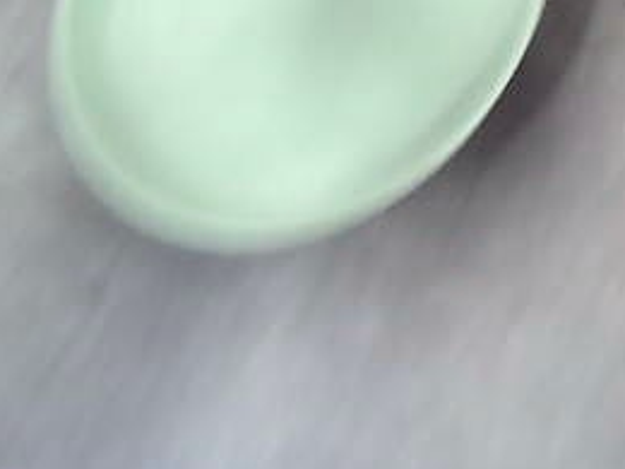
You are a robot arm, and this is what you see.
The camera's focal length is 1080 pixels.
(1) Measure the surface at (618, 234) to the surface at (393, 119), straight line. [centimeters] A rough figure will do.
Solution: Approximately 9 cm
(2) 18 cm — is the surface at (457, 359) closer than that to the camera?
Solution: No
(3) checking depth order, the surface at (272, 155) or the surface at (618, 234) nearer the camera?
Solution: The surface at (618, 234)
(4) Taking depth into account, what's the distance between the surface at (140, 164) and the surface at (272, 155) in centimeters? A rough figure will do.
Solution: Approximately 6 cm
(5) How far into the scene is the surface at (140, 164), counting from the camera in centimeters? A rough figure will do.
Solution: Approximately 43 cm
(6) Distance of the surface at (128, 263) from the lens in centimeters? A rough figure will do.
Solution: Approximately 42 cm
(7) Guess how far the surface at (361, 32) is from the lens. [centimeters] A rough figure will do.
Solution: Approximately 40 cm
(8) How far is the surface at (393, 119) from where the picture was taken in centimeters? A rough figure will do.
Solution: Approximately 39 cm
